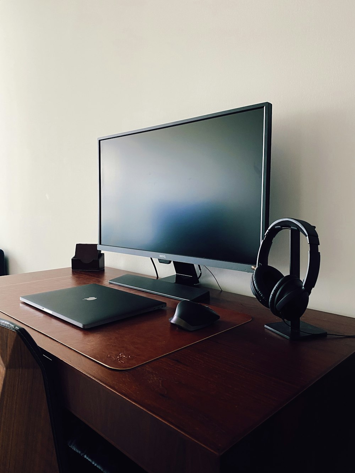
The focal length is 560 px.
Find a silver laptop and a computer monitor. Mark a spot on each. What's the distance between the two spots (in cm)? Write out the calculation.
Silver laptop: pixel (91, 304), depth ≈ 137.9 cm
Computer monitor: pixel (188, 191), depth ≈ 150.4 cm
Difference across the image ≈ 37.5 cm
Depth difference = 150.4 - 137.9 = 12.5 cm
Distance = √(difference across the image² + depth difference²) = √(37.5² + 12.5²) = 39.5 cm
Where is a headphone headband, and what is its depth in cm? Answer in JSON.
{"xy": [309, 238], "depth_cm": 113.2}
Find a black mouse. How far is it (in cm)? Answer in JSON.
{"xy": [193, 316], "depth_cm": 123.0}
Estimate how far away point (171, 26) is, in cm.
177.9
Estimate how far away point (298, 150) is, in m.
1.426
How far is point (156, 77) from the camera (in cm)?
184.5
